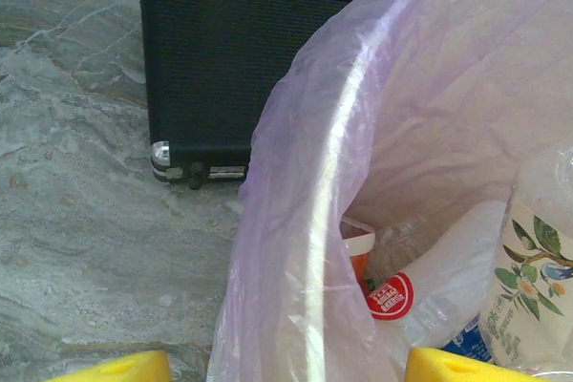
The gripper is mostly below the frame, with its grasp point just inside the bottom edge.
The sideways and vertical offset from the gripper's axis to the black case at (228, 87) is 5.2 cm to the left and 4.2 cm up.
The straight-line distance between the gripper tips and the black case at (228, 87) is 30.3 cm.
